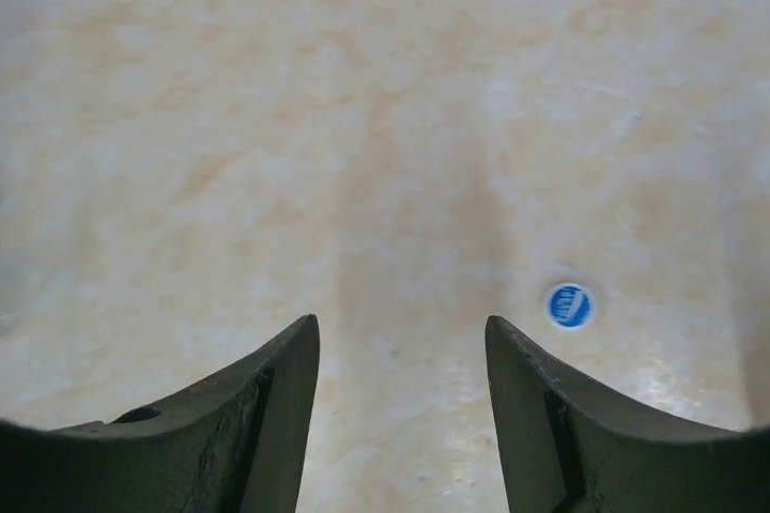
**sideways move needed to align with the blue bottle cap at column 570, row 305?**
0.097m to the right

